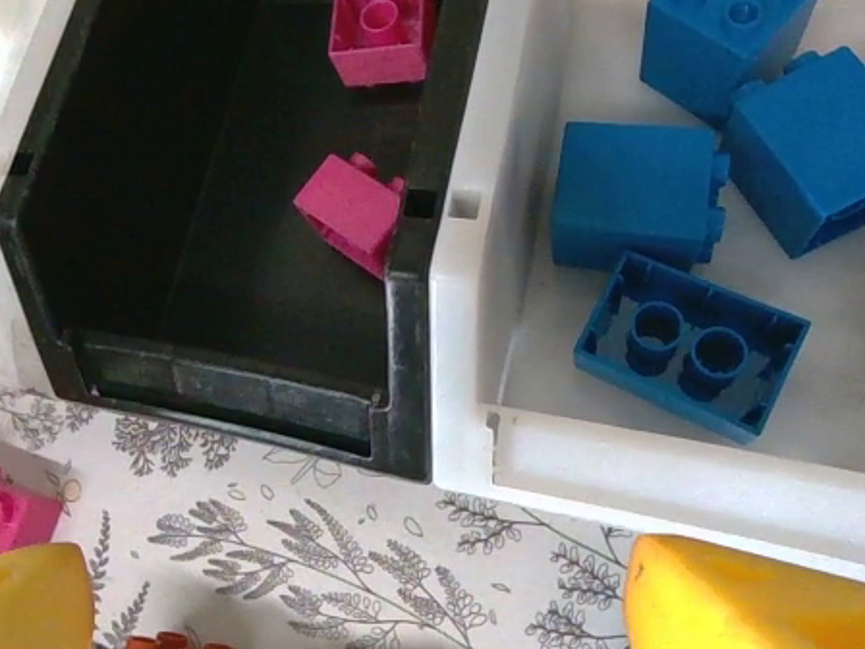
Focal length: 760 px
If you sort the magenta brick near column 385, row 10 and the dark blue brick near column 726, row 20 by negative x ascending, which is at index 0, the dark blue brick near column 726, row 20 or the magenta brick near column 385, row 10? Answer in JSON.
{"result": "the dark blue brick"}

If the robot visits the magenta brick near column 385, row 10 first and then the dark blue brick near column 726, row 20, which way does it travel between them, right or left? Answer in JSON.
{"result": "right"}

